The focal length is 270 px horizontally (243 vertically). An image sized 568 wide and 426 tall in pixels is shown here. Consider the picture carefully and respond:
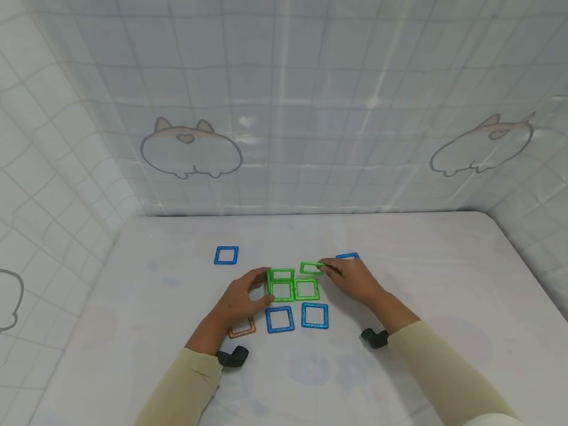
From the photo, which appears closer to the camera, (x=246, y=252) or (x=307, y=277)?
(x=307, y=277)

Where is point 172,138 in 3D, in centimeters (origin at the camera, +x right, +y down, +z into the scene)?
(-21.8, -16.1, 52.7)

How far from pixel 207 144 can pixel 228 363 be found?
0.46 meters

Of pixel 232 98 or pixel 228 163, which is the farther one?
pixel 228 163

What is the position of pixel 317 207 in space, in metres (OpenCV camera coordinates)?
(0.089, -0.018, 0.738)

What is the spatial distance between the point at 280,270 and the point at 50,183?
46.8 centimetres

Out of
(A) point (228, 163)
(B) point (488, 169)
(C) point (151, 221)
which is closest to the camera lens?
(A) point (228, 163)

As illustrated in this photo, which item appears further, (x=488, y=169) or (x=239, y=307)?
(x=488, y=169)

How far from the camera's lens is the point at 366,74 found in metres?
0.44

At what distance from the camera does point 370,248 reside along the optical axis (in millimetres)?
687

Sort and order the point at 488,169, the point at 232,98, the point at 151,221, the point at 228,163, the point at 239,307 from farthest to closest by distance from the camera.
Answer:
the point at 151,221 > the point at 488,169 > the point at 228,163 > the point at 239,307 > the point at 232,98

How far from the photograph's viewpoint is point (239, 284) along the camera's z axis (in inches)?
22.18

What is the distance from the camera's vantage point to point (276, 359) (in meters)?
0.52

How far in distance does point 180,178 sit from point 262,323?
15.67 inches

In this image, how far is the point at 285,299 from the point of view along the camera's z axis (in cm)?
59.8

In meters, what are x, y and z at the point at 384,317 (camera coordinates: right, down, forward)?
(0.176, 0.202, 0.489)

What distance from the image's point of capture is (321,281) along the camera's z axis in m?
0.62

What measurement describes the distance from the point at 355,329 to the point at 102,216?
2.074 ft

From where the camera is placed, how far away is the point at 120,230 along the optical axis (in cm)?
72.9

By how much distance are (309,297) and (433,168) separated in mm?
423

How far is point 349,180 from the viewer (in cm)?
64.9

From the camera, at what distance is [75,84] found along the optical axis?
451 mm

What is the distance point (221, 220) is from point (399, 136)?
0.49 metres
